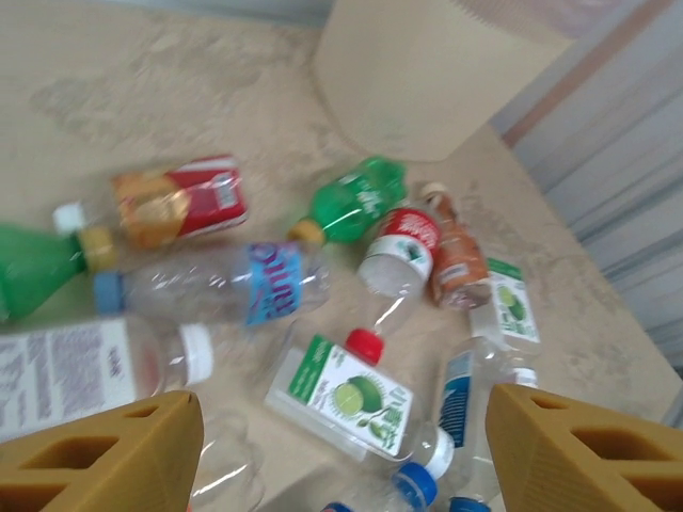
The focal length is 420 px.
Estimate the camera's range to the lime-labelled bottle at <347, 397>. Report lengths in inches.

approx. 11.9 in

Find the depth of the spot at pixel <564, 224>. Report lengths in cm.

approx. 67.0 cm

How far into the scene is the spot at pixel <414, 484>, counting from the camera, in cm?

approx. 29.4 cm

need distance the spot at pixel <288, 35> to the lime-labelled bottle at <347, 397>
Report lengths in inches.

approx. 19.8 in

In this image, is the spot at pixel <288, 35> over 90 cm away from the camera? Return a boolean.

false

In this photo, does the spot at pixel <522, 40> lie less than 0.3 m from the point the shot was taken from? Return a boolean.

false

